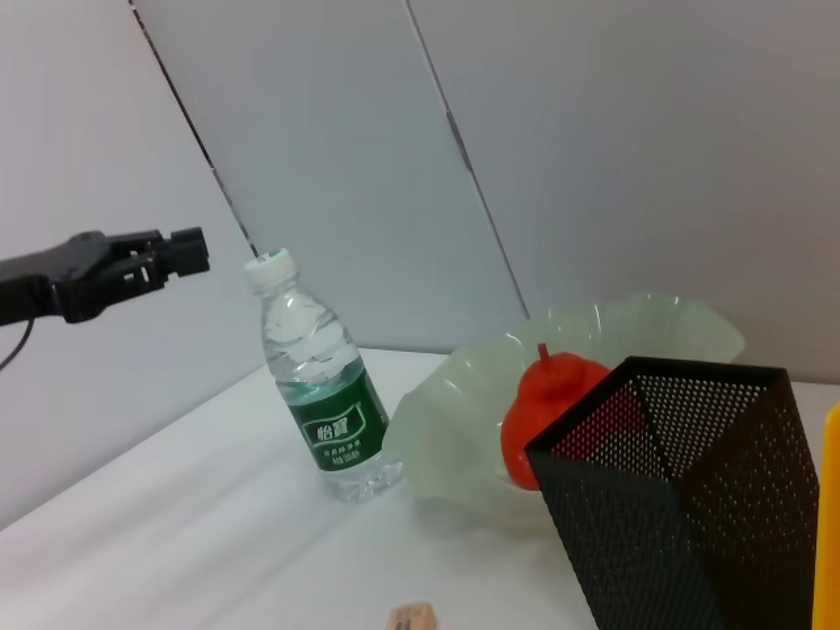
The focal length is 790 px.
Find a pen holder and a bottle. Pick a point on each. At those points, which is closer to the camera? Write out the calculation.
Pen holder: at (725, 475), depth ≈ 26.5 cm
Bottle: at (313, 357), depth ≈ 51.6 cm
Depths: 26.5 < 51.6
Answer: pen holder
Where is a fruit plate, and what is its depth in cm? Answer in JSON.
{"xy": [448, 420], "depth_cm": 53.5}
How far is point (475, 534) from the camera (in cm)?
46.7
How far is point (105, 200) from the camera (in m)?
0.837
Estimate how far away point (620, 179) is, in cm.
51.0
